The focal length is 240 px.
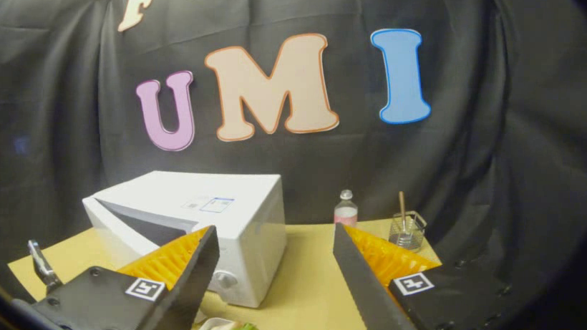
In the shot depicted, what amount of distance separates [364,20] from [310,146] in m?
0.435

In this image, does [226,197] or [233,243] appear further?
[226,197]

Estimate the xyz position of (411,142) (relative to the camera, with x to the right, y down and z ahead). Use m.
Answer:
(0.331, -0.061, 0.581)

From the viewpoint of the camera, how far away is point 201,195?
1.422 feet

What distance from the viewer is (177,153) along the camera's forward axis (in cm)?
70.1

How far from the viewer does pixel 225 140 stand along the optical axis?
25.84 inches

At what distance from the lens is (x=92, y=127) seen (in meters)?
0.704

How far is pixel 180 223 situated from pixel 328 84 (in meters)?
0.501

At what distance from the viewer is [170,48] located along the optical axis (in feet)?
1.970

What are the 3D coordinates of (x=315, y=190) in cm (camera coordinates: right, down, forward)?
(6.4, 8.3, 66.0)

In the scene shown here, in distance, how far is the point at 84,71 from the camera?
0.605m

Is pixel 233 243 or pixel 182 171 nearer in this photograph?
pixel 233 243

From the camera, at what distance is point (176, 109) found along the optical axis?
2.152 ft

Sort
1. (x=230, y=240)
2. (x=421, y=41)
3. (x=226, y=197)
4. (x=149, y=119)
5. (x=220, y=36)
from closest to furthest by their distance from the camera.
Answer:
(x=230, y=240)
(x=226, y=197)
(x=421, y=41)
(x=220, y=36)
(x=149, y=119)

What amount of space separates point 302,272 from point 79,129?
3.404 ft

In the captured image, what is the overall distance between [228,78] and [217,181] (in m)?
0.337

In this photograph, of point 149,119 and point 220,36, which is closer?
point 220,36

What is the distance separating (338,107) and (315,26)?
267 millimetres

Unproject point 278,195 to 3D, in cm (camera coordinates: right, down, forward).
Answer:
(-3.3, 7.9, 52.5)

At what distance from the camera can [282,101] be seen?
59.3 centimetres

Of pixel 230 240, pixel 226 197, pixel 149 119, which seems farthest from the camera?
pixel 149 119

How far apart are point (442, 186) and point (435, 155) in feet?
0.409

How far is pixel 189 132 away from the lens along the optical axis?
669mm
